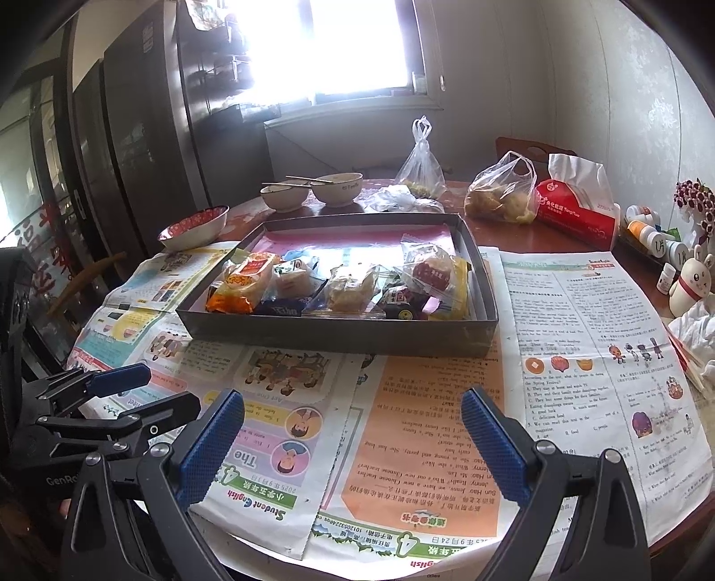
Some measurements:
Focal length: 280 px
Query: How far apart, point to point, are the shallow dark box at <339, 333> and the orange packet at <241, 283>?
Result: about 105 millimetres
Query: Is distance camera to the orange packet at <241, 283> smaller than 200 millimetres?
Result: nope
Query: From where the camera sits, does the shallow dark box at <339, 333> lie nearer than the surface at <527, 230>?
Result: yep
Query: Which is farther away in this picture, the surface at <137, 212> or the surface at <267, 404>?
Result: the surface at <137, 212>
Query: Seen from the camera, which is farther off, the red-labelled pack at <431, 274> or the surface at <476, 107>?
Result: the surface at <476, 107>
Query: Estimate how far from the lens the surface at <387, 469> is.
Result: about 150 millimetres
